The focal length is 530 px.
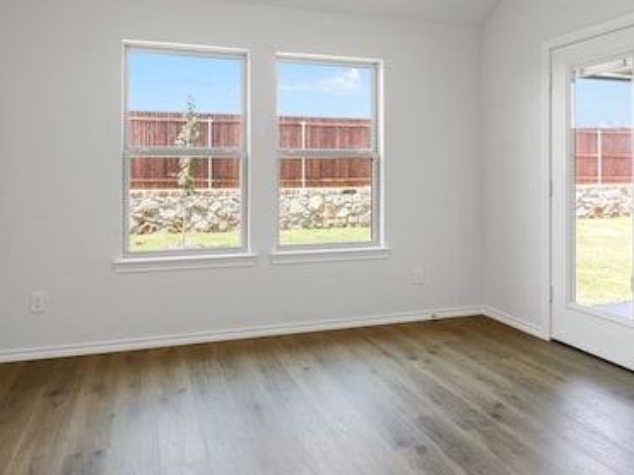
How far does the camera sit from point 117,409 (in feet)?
8.98

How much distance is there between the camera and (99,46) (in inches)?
137

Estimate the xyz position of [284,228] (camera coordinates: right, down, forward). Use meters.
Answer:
(-0.26, -0.08, 4.15)

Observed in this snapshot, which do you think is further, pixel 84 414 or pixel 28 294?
pixel 28 294

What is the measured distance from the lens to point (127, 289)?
367 cm

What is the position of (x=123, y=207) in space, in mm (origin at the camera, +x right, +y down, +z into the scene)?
(-1350, -211, 3664)

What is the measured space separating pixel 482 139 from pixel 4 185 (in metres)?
3.68

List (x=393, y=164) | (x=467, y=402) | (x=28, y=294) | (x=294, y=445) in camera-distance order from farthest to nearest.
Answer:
1. (x=393, y=164)
2. (x=28, y=294)
3. (x=467, y=402)
4. (x=294, y=445)

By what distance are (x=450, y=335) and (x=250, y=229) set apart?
5.58 feet

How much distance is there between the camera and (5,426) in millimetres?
2536

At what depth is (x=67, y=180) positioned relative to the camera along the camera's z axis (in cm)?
348

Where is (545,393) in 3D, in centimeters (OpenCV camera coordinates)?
(125, 85, 294)

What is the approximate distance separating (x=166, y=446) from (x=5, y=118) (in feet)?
7.67

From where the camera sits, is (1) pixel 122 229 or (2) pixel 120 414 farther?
(1) pixel 122 229

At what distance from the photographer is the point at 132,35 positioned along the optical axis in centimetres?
354

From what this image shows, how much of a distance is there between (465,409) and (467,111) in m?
2.70

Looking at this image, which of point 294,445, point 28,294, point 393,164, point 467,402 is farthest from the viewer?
point 393,164

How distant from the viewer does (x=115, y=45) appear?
3.51 metres

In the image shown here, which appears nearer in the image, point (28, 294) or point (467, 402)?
point (467, 402)

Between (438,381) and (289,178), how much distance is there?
1.89m

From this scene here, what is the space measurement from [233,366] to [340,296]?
1.19 meters

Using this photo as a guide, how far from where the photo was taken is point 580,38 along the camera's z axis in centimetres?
347

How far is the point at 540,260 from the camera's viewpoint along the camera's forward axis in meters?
3.98
